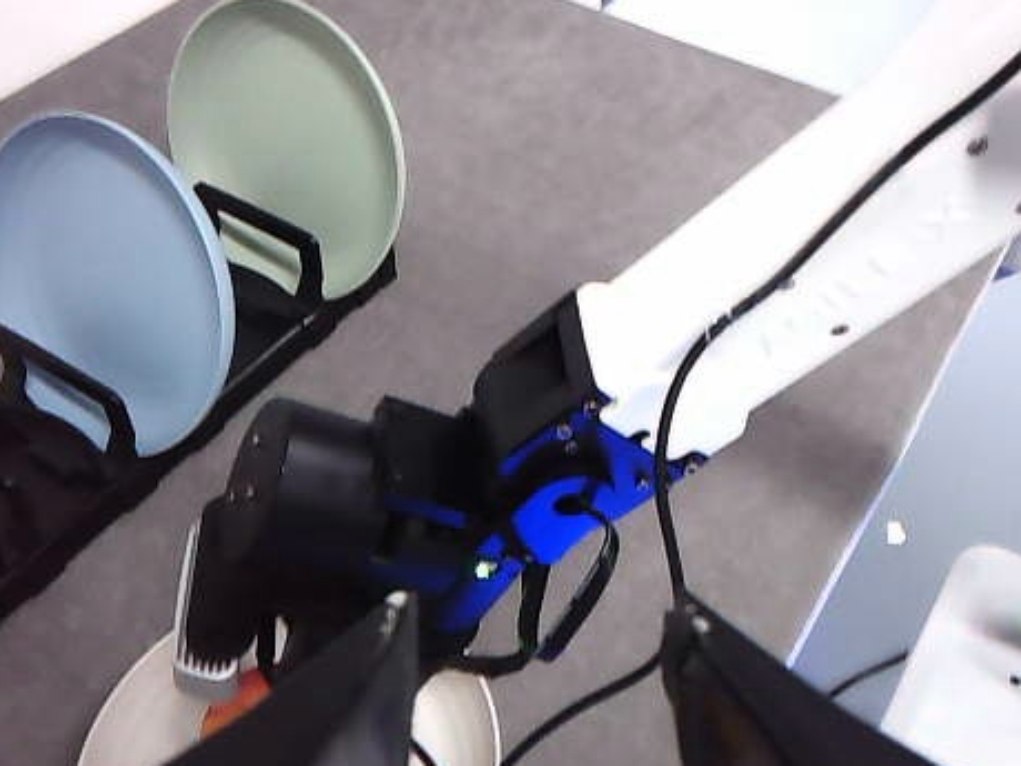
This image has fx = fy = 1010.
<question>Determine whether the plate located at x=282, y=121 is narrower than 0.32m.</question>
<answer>Yep</answer>
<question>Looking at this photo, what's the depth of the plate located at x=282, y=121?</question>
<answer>0.686m</answer>
